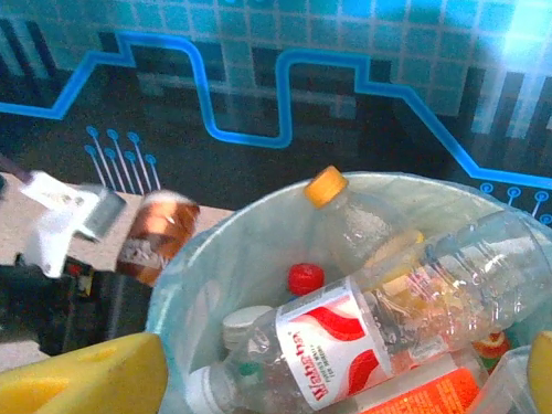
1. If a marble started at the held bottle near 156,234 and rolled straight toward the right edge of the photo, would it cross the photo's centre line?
yes
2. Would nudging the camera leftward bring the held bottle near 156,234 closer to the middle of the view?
yes
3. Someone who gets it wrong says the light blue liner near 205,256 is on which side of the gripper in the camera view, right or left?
right
